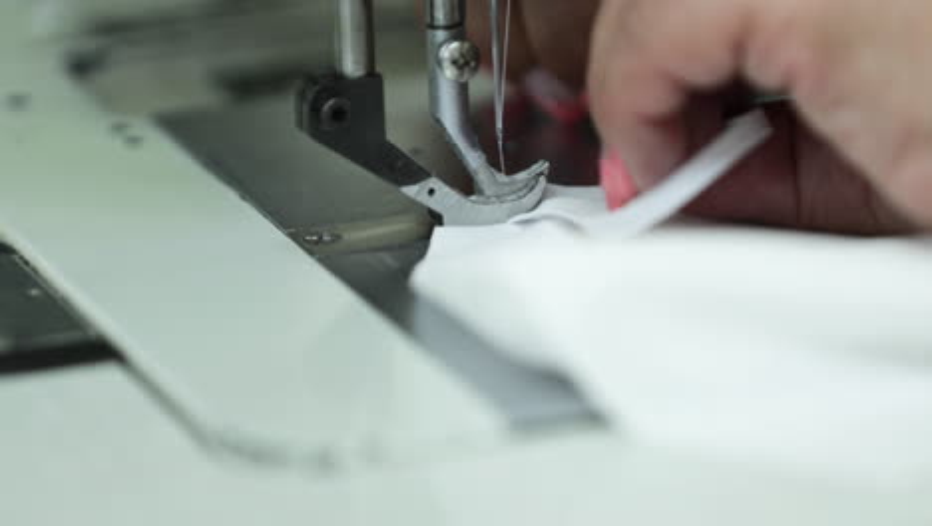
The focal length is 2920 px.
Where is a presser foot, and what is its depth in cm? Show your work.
Position in the image: (375, 154)
Endpoints: (297, 94), (520, 214)
Size in the image = sqrt((520 - 297)^2 + (214 - 94)^2) = 253 px
Actual size ≈ 3.8 cm
Distance = focal length * actual size / size in the image = 2920 * 3.8 / 253 = 43.9 cm
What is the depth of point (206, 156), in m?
0.478
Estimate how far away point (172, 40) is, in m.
0.572
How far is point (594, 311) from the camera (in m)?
0.370
